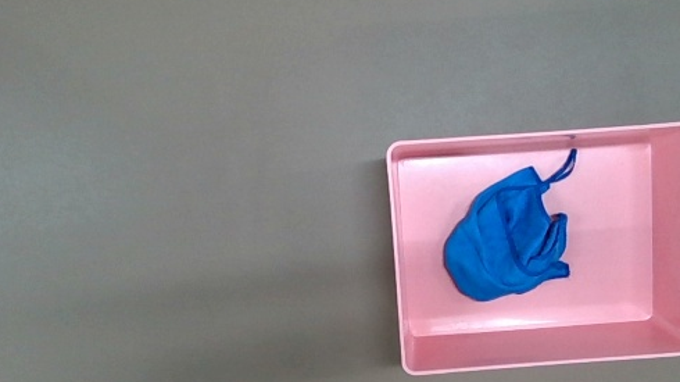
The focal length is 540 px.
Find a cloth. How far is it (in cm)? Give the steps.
Location: (504, 249)
Edge pixels: (444, 262), (565, 214)
Size in pixels = sqrt((565 - 444)**2 + (262 - 214)**2) = 130 px
Real size ~ 15.0 cm
Distance = focal length * real size / size in pixels = 540 * 15.0 / 130 = 62.3 cm
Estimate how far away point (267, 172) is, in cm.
62.9
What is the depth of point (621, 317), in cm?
64.9
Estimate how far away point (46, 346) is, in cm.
65.9
